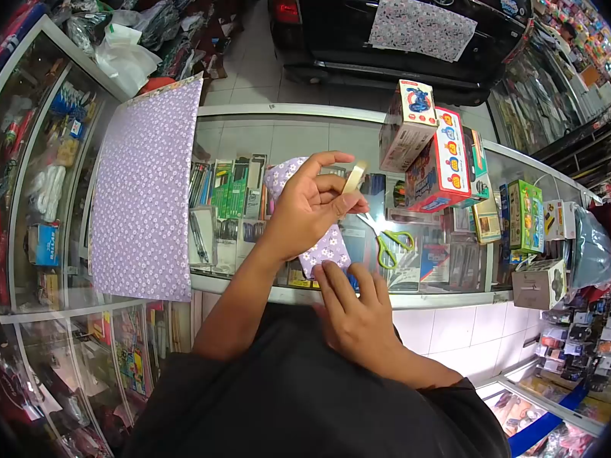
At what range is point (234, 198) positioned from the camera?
0.612 meters

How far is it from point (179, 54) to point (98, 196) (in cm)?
97.6

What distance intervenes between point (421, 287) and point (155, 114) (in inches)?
31.87

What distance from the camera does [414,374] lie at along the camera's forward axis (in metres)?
0.261

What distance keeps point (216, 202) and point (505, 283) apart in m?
0.923

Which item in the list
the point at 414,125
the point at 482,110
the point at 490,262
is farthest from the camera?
the point at 482,110

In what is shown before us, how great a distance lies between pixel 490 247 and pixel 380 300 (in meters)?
0.322

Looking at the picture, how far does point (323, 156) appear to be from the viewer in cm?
26.5

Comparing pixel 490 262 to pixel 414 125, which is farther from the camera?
pixel 490 262

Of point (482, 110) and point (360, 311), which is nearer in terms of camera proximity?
point (360, 311)

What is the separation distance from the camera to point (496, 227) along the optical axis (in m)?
0.370

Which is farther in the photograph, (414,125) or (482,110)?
(482,110)

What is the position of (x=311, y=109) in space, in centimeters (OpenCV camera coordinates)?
(1.3, -23.7, 42.2)

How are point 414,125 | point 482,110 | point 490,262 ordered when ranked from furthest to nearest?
point 482,110
point 490,262
point 414,125

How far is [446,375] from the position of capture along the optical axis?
28.4cm

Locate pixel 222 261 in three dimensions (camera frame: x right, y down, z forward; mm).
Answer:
(-211, 83, 571)

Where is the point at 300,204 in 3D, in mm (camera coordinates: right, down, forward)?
(-5, -27, 263)

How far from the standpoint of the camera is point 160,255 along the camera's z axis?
389 millimetres

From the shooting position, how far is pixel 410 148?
30.0 cm

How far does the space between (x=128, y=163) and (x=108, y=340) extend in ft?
2.218

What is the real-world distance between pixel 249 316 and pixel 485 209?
482 mm

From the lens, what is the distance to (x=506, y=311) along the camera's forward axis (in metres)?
1.291

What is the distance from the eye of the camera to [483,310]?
130.3 cm
